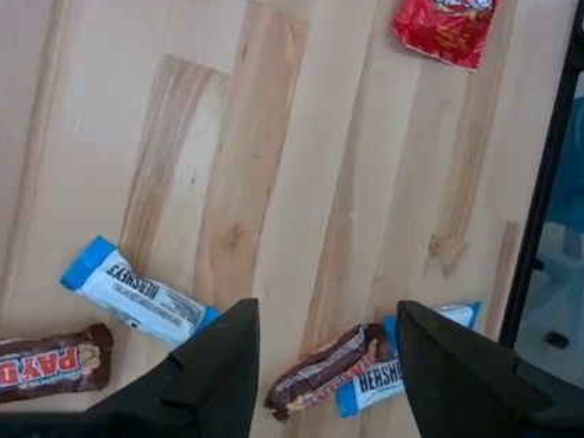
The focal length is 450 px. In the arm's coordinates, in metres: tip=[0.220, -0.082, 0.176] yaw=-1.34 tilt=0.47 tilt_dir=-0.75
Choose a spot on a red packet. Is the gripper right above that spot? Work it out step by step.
Red packet: pixel (444, 18)
Spot straight below the gripper: (190, 246)
Gap right in the picture ≈ 0.173 m
Gap up in the picture ≈ 0.152 m
Picture right, in the arm's axes = (cos(yaw), sin(yaw)) = (cos(-1.34), sin(-1.34)) = (0.229, -0.973)
Picture up, in the arm's axes = (-sin(yaw), cos(yaw)) = (0.973, 0.229)
Move = gap right × picture right + gap up × picture up = 0.173 × (0.229, -0.973) + 0.152 × (0.973, 0.229) = (0.188, -0.134) m
Goal = tip + move = (0.220, -0.082) + (0.188, -0.134) = (0.408, -0.216) m
Distance to move = √(0.188² + (-0.134)²) = 0.231 m
Lined up (within 0.02 m)? 0.231 ≥ 0.02, so no
